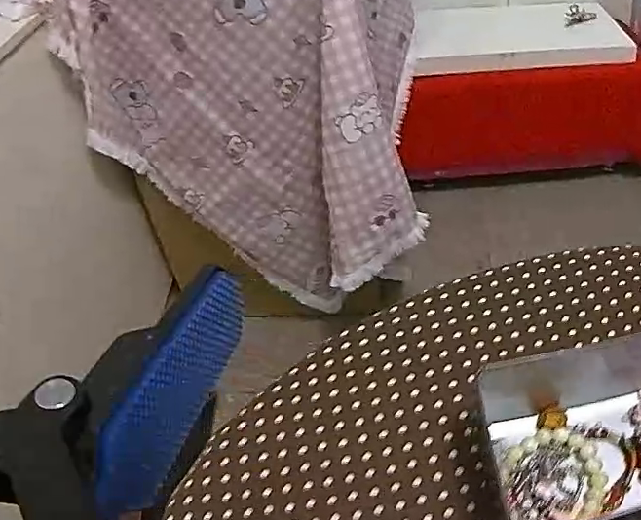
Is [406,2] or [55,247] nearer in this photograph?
[55,247]

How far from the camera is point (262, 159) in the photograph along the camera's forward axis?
0.993 m

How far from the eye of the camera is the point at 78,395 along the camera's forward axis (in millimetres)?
86

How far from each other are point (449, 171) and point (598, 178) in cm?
41.2

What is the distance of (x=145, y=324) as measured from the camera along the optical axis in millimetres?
1203

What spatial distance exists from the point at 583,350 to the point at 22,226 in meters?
0.773

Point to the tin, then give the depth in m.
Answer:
(603, 356), 0.283 m

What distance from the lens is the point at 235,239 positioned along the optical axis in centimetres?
110.8

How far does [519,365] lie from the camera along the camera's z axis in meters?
0.281

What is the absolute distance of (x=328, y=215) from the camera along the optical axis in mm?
1051

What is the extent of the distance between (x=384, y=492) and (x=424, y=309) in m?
0.136

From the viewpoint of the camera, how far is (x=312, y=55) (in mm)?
861

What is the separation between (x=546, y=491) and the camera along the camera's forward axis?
0.945ft

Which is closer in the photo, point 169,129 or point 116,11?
point 116,11

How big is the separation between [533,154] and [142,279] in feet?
3.179

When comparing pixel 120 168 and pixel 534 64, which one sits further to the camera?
pixel 534 64

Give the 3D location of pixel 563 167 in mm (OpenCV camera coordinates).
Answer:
(621, -228, 1440)

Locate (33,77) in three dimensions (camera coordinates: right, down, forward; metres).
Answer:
(-0.447, -0.236, 0.809)
